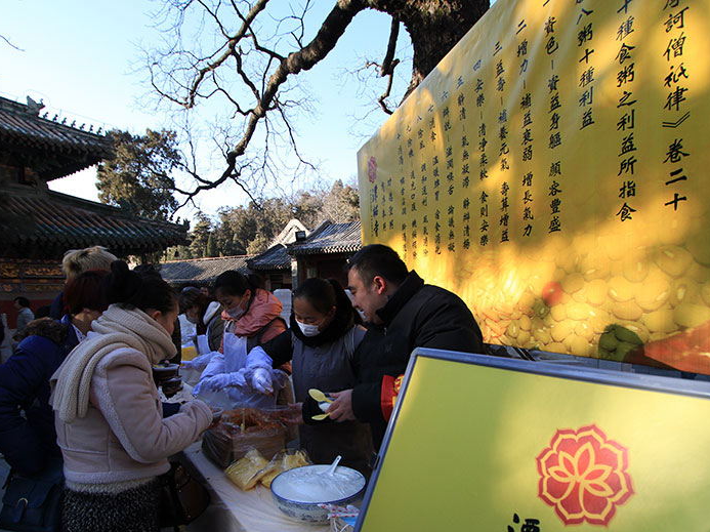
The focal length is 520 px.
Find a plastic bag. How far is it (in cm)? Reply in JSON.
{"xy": [249, 433], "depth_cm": 203.3}
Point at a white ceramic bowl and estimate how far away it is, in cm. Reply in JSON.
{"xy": [316, 491], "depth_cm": 160.9}
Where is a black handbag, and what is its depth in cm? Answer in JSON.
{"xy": [34, 501], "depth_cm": 187.4}
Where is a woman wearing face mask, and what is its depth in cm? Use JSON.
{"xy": [319, 370], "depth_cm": 232.8}
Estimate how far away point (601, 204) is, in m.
1.621
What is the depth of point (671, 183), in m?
1.412
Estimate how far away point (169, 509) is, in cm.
173.3
